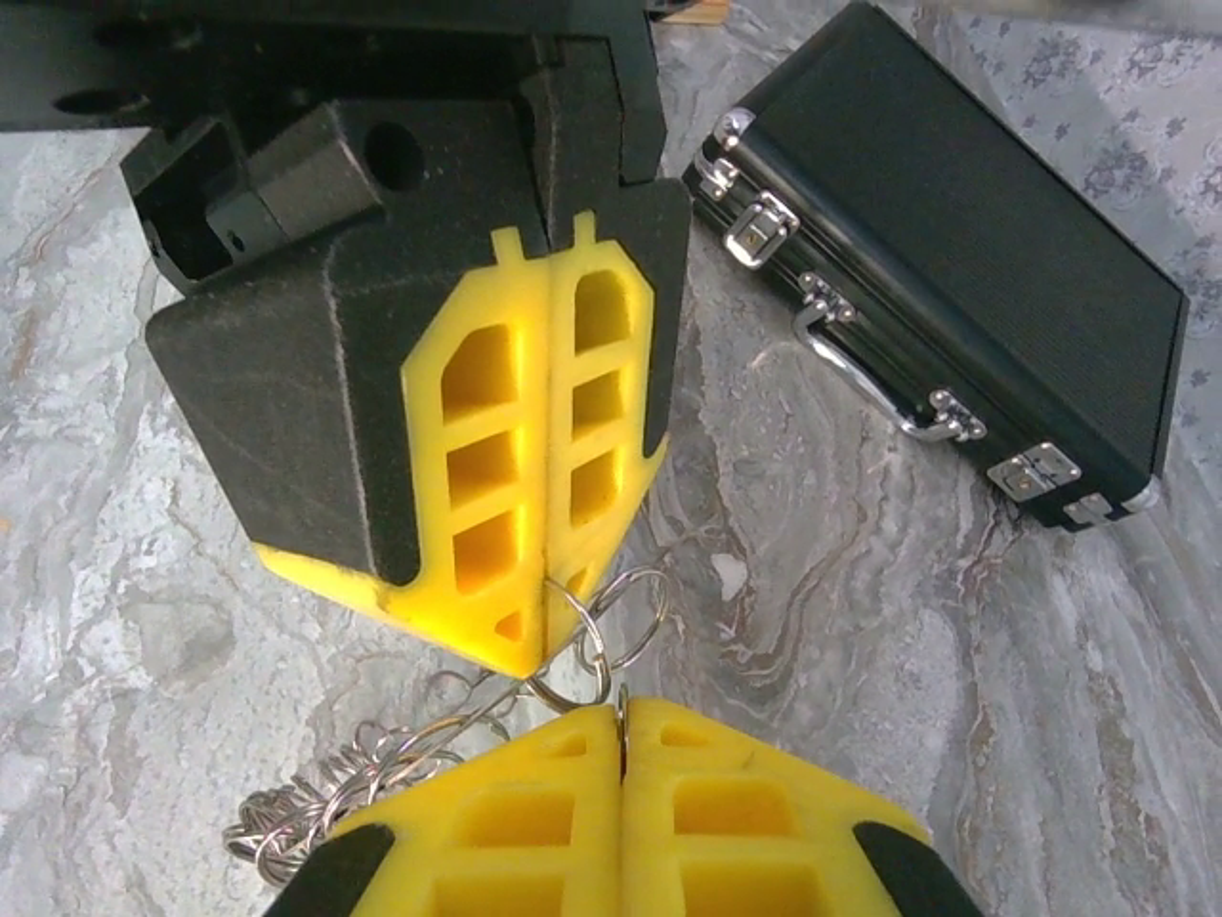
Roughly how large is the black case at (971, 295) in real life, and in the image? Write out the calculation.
Actual size ≈ 28.6 cm
Edge pixels: (752, 90), (1158, 470)
Apparent size = √((1158 - 752)² + (470 - 90)²) = 556 px
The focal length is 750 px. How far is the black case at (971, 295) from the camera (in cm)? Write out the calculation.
Distance from the camera = focal length × actual size / apparent size = 750 × 28.6 / 556 = 38.6 cm
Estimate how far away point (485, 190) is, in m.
0.077
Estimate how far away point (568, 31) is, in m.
0.078
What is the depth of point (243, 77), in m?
0.065
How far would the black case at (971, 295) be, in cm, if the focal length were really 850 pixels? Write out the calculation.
Distance from the camera = focal length × actual size / apparent size = 850 × 28.6 / 556 = 43.7 cm
